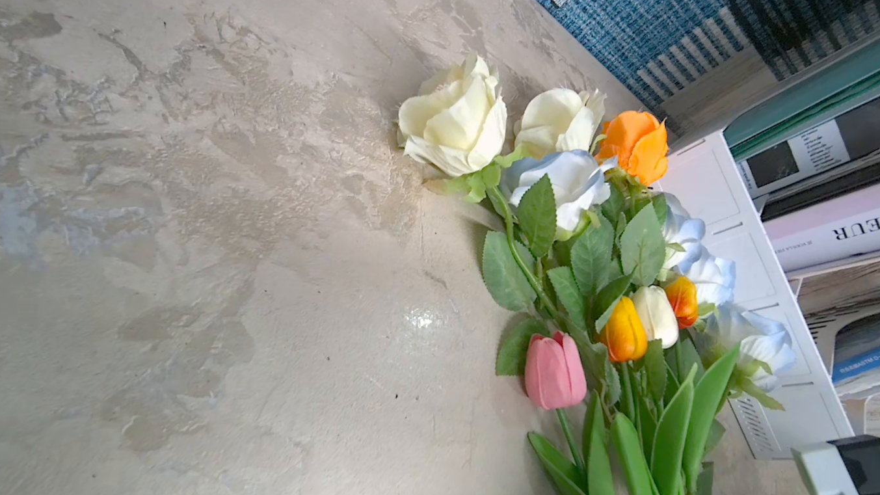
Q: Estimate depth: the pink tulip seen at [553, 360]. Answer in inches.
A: That's 10.4in.
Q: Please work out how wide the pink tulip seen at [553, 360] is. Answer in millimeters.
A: About 34mm, judging by the image.
